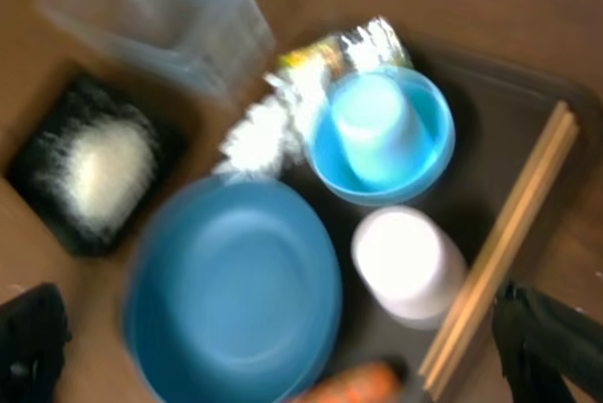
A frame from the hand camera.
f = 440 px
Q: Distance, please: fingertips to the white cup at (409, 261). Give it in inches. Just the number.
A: 7.7
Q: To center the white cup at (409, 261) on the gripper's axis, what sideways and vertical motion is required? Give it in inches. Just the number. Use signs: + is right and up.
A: (3.4, -3.8)
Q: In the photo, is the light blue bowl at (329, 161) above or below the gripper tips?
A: Above.
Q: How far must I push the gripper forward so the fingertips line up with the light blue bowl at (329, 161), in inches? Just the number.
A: 10.5
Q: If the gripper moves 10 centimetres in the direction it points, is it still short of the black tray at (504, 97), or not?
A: Yes.
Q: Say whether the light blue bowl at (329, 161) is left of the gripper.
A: No.
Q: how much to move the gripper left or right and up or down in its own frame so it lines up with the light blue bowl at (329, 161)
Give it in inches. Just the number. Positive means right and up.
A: (1.9, -3.3)
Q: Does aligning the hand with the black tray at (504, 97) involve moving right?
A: Yes.
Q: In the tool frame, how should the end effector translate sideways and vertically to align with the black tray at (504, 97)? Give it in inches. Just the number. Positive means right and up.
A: (7.7, -1.3)
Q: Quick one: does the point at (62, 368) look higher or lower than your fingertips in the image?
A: Lower.
